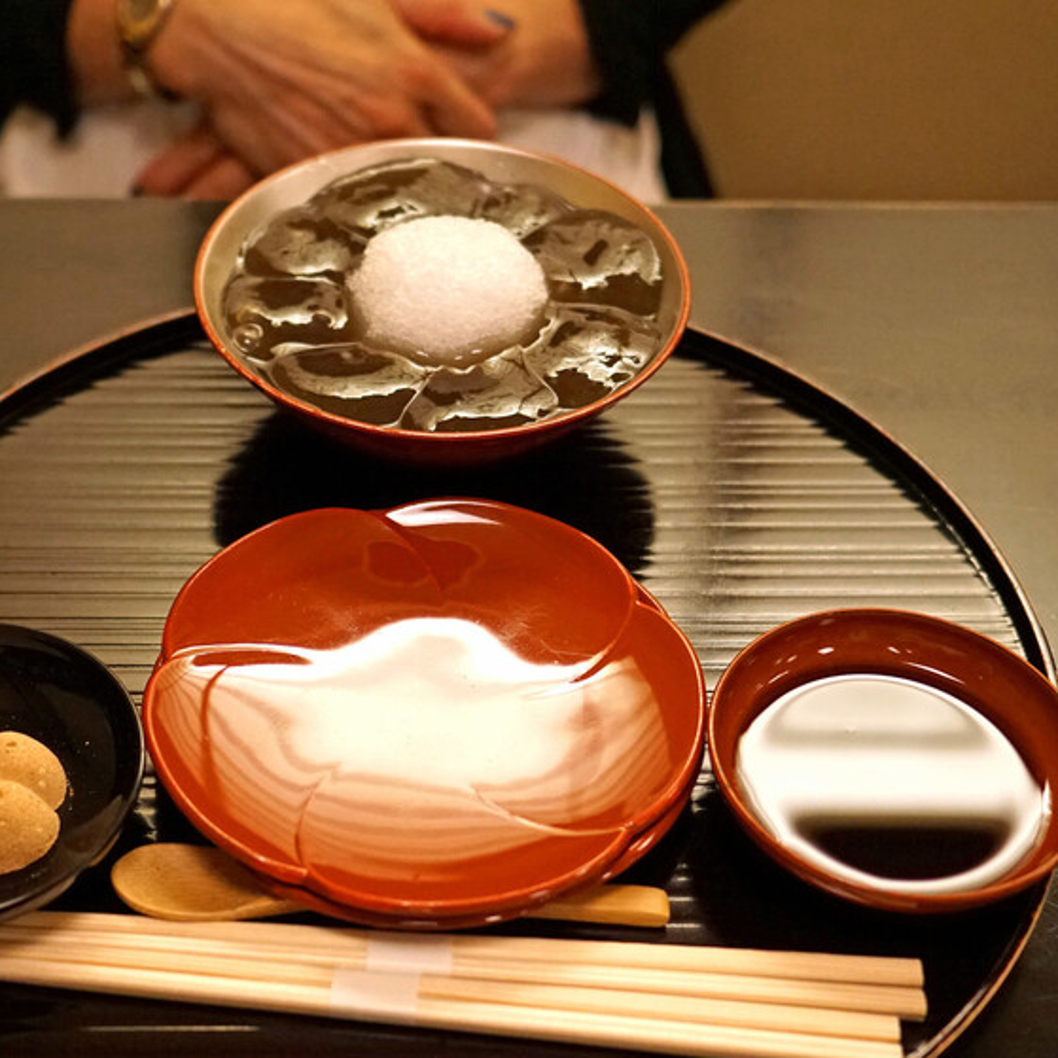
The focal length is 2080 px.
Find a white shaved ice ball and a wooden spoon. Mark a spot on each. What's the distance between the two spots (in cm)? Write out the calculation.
White shaved ice ball: at (447, 290), depth ≈ 58.4 cm
Wooden spoon: at (245, 899), depth ≈ 48.1 cm
Difference in the image plane ≈ 16.3 cm
Depth difference = 58.4 - 48.1 = 10.3 cm
Total distance = sqrt(difference in the image plane^2 + depth difference^2) = sqrt(16.3^2 + 10.3^2) = 19.3 cm
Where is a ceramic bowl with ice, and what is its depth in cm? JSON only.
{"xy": [441, 296], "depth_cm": 58.3}
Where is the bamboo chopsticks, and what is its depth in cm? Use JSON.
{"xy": [462, 981], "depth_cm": 46.9}
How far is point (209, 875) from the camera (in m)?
0.49
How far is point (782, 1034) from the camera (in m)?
0.46
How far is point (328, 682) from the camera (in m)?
0.52
